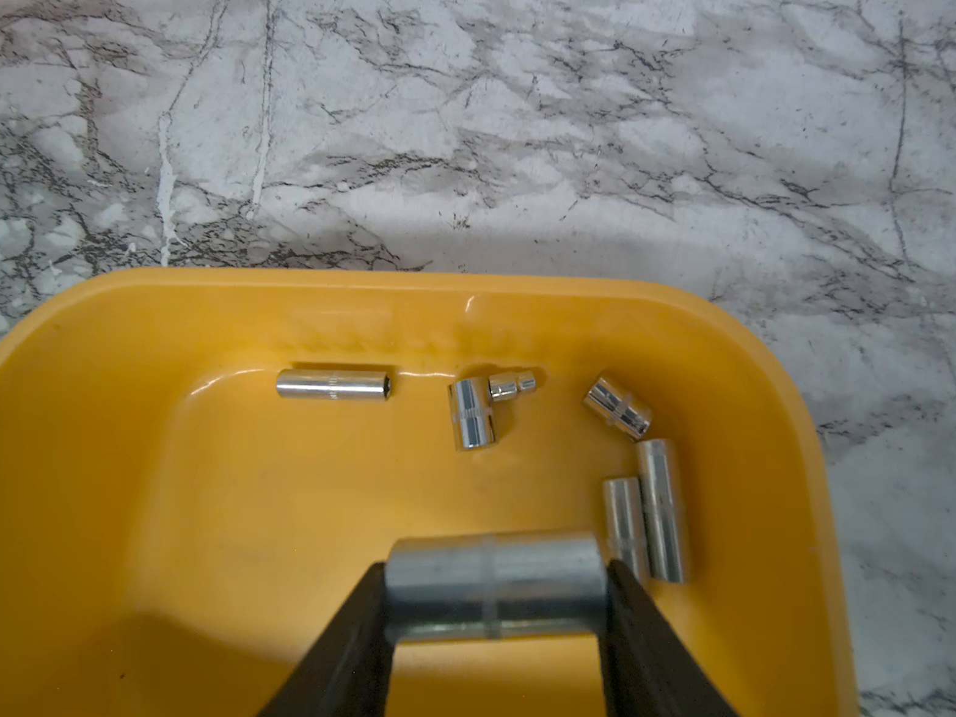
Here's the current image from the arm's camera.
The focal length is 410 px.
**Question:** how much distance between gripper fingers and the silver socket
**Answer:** Approximately 1.6 cm.

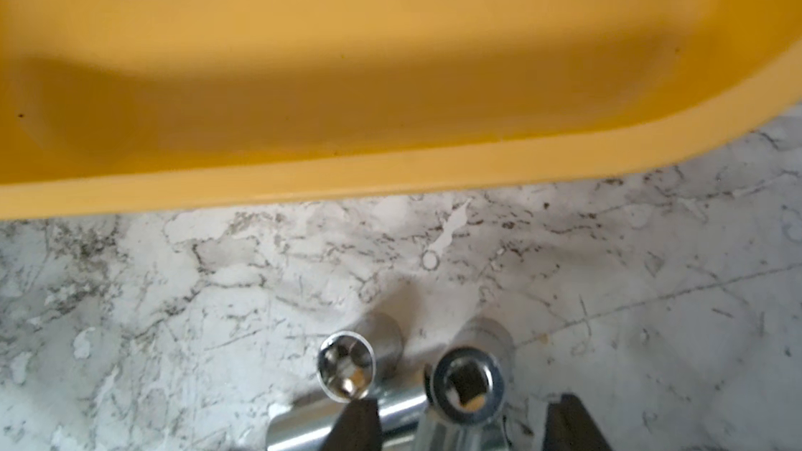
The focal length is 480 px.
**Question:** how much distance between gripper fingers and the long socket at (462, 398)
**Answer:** Approximately 1.2 cm.

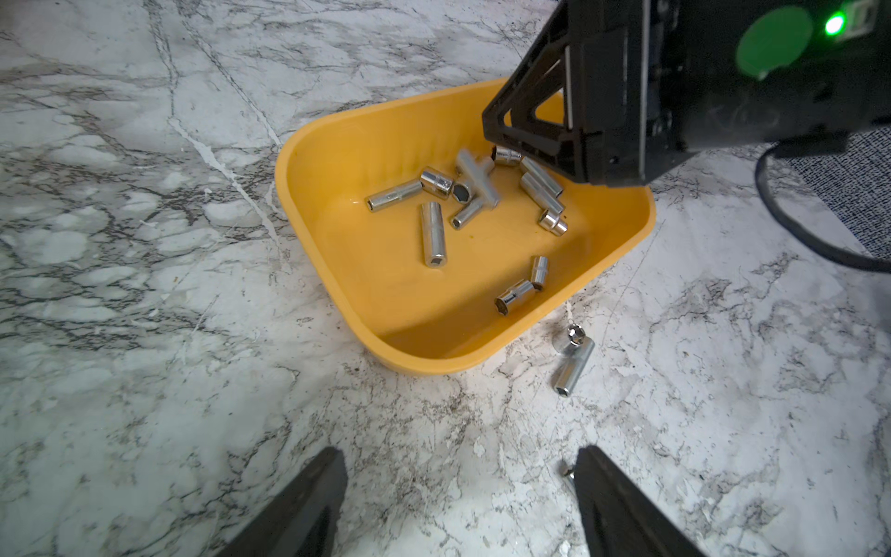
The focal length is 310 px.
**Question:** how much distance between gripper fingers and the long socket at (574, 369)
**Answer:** Approximately 14.5 cm.

